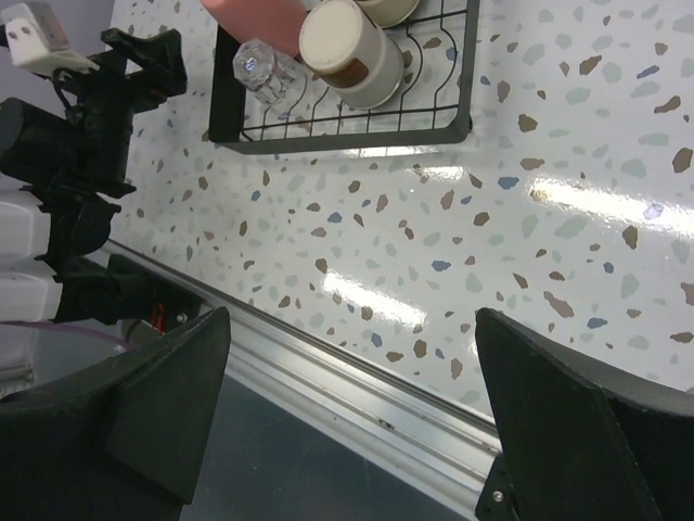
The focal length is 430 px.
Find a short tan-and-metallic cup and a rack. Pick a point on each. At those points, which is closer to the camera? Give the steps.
Short tan-and-metallic cup: at (343, 46), depth ≈ 36.0 cm
Rack: at (427, 113), depth ≈ 44.2 cm
Comparison: 36.0 < 44.2
Closer: short tan-and-metallic cup
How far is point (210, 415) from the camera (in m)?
0.129
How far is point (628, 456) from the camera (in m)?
0.066
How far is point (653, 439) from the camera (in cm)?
6.0
